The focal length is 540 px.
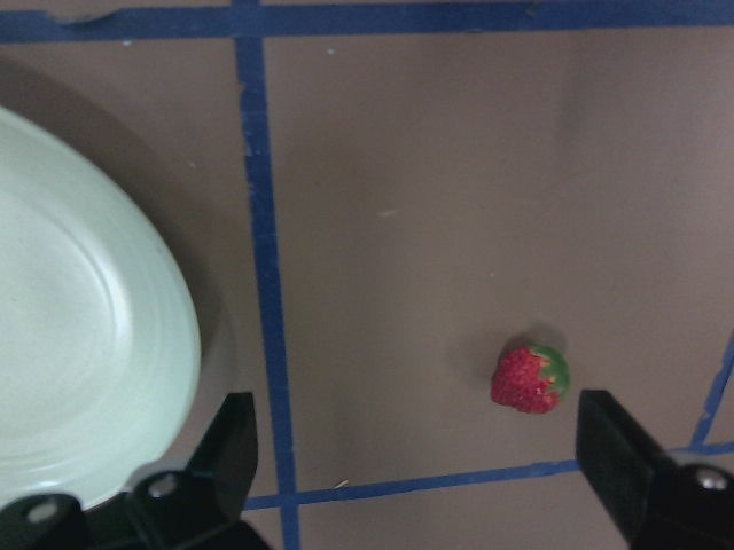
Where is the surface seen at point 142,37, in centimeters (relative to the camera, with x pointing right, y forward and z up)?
(-7.8, 17.9, 7.9)

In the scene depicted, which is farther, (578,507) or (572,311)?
(578,507)

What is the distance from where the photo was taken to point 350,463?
0.928ft

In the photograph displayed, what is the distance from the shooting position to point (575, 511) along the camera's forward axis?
32.7 centimetres

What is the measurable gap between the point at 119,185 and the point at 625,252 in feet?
0.704

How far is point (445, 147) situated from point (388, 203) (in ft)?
0.104

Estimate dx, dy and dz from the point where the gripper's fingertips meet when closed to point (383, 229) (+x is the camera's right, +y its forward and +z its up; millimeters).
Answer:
(-8, 64, 57)

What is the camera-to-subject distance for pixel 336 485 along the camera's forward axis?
11.37 inches

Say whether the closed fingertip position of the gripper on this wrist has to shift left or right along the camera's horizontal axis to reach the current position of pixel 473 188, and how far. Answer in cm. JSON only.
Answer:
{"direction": "right", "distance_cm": 2.8}

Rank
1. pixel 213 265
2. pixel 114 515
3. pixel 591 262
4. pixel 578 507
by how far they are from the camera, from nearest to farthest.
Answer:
pixel 114 515 → pixel 213 265 → pixel 591 262 → pixel 578 507

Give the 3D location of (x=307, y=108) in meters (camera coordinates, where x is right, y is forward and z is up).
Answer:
(-0.025, 0.197, 0.061)

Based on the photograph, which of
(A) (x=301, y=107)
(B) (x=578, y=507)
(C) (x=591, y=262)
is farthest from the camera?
(B) (x=578, y=507)

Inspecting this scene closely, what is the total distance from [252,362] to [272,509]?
9.9 cm

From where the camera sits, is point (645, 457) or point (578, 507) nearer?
point (645, 457)

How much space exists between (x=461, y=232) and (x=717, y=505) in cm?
15.0

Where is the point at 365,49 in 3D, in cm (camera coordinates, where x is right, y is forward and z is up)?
(-0.4, 19.0, 8.0)

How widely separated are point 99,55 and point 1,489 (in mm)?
195

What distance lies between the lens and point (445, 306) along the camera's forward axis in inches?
9.64

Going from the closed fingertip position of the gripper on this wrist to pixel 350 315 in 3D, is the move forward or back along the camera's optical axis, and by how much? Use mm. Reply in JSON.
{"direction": "forward", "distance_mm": 81}

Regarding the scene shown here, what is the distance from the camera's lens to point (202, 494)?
104 millimetres

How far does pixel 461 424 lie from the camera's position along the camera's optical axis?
0.921ft

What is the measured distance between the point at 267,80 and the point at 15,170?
0.300 ft

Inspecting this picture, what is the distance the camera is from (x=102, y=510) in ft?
0.333

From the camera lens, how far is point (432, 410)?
27.3cm

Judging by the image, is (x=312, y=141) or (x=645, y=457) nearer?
(x=645, y=457)

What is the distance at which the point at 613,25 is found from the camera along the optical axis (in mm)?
197

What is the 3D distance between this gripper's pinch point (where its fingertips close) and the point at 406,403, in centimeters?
11.3
